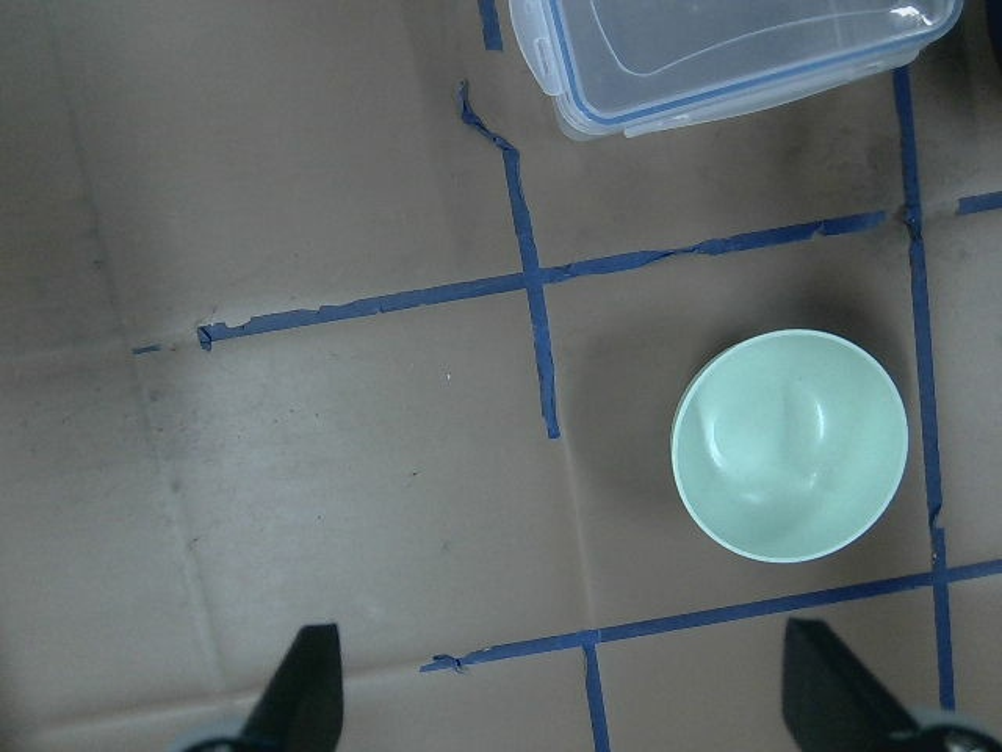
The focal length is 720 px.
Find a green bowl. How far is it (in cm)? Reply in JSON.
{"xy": [791, 423], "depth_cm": 45.7}
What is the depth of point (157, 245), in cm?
43.5
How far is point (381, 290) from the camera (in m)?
0.443
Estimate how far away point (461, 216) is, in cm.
43.8
